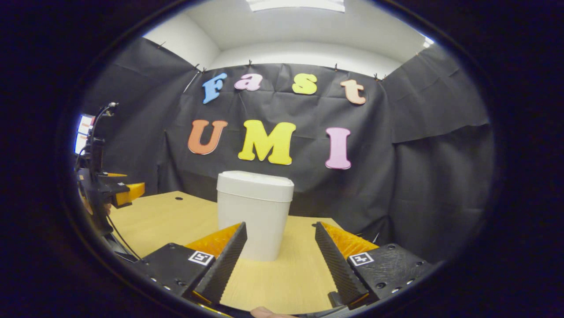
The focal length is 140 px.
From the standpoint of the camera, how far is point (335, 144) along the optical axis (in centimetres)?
78.5

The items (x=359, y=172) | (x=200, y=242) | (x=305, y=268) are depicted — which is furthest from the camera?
(x=359, y=172)

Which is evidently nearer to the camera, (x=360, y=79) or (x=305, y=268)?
(x=305, y=268)

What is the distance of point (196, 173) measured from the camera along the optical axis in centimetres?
81.6

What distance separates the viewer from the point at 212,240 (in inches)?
3.63

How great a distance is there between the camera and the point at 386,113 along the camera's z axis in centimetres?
76.1

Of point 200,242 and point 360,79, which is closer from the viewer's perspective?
point 200,242

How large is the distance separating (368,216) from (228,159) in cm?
97.7

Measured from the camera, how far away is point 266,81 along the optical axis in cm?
87.8

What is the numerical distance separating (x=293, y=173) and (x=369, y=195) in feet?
1.662

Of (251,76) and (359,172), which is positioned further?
(251,76)

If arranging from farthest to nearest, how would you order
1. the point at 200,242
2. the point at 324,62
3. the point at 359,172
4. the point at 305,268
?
1. the point at 324,62
2. the point at 359,172
3. the point at 305,268
4. the point at 200,242

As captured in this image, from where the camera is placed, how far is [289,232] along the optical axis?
515 millimetres

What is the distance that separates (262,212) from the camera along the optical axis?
288 millimetres

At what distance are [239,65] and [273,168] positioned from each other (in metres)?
1.093

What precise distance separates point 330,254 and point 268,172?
0.731 metres

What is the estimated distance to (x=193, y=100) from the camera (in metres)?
0.876

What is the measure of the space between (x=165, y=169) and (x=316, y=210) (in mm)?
1120

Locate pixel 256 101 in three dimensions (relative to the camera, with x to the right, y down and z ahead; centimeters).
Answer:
(-18.8, -47.7, 85.6)

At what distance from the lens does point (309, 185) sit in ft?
2.565

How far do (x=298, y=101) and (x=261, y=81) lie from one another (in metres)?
0.357

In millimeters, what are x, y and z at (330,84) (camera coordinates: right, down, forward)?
(341, -667, 847)

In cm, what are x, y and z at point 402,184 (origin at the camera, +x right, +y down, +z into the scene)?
(73.3, 14.4, 63.5)
